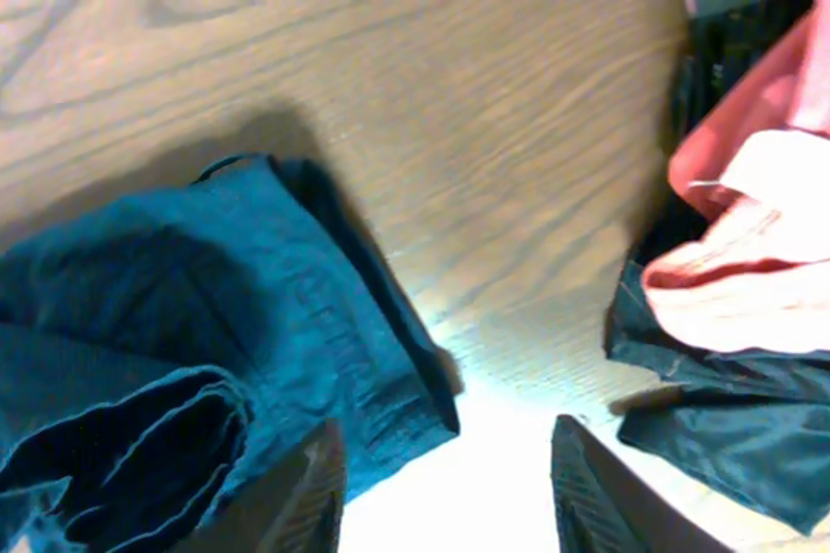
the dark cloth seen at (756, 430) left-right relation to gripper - Right
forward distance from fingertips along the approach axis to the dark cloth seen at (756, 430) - 17.9 centimeters
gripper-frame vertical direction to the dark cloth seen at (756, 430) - Down
